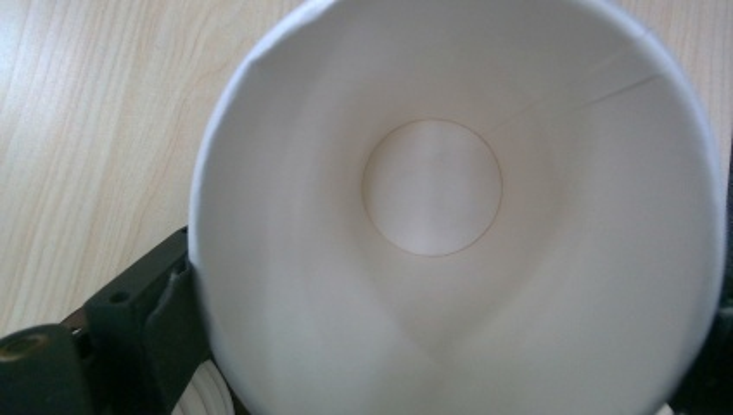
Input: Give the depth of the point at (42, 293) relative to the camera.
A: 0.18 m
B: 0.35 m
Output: A: 0.18 m
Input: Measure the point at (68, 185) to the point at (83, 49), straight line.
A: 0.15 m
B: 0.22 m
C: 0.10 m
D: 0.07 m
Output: D: 0.07 m
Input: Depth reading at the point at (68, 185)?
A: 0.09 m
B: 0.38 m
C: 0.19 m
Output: C: 0.19 m
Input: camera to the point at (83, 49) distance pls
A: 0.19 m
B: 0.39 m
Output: A: 0.19 m
